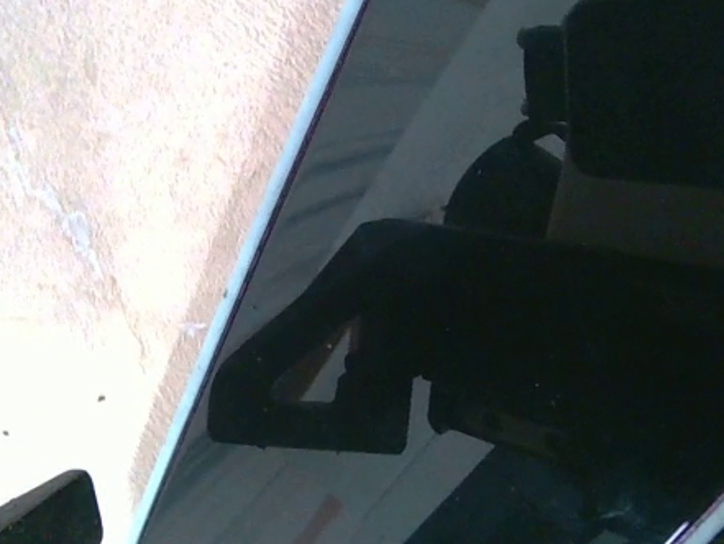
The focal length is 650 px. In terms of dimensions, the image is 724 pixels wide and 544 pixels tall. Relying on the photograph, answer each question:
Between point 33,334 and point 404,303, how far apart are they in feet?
0.254

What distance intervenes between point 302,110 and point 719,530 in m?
0.085

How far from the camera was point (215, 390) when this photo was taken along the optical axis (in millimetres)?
114

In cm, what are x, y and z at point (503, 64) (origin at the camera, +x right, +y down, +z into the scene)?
(1.9, -2.8, 8.6)

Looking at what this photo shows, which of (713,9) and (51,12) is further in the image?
(51,12)

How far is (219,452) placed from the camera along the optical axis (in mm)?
118

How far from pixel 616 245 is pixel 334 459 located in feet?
0.189

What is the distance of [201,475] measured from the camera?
0.396ft

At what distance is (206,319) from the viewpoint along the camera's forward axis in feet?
0.372

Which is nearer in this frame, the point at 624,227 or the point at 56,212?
the point at 624,227

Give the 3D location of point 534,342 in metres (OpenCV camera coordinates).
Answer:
(0.025, 0.010, 0.091)

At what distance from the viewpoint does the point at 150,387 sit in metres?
0.122

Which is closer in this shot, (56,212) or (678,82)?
(678,82)

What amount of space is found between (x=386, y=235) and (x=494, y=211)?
0.017m

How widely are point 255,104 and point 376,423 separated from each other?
5.3 centimetres

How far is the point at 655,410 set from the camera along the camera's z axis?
0.086 meters

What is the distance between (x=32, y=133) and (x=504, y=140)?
0.271 ft

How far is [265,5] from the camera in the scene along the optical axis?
96 mm

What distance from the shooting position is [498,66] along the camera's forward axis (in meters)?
0.087

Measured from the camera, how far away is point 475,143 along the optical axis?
3.54 inches

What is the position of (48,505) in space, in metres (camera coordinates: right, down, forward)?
(-0.040, 0.030, 0.083)
